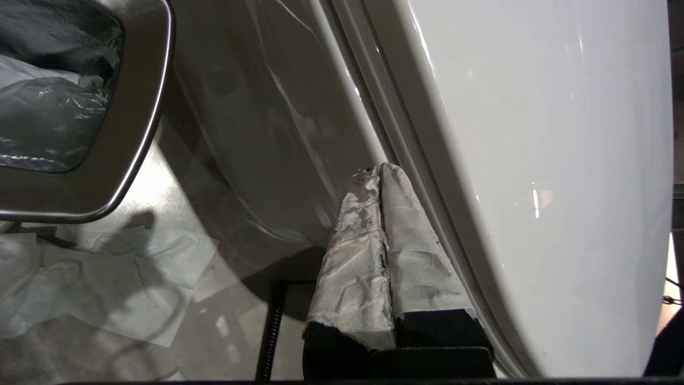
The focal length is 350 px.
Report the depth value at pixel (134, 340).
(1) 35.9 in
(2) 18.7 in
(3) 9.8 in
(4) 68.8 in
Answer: (2) 18.7 in
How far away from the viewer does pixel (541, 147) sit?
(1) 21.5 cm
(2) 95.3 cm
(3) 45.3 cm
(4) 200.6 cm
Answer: (1) 21.5 cm
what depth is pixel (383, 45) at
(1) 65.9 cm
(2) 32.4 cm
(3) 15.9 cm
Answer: (3) 15.9 cm
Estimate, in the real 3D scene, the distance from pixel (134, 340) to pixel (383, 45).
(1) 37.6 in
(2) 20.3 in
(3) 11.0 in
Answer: (2) 20.3 in
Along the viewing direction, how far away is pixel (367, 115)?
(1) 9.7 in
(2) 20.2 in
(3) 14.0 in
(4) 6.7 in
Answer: (4) 6.7 in
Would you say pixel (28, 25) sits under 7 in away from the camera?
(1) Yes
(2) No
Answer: (2) No
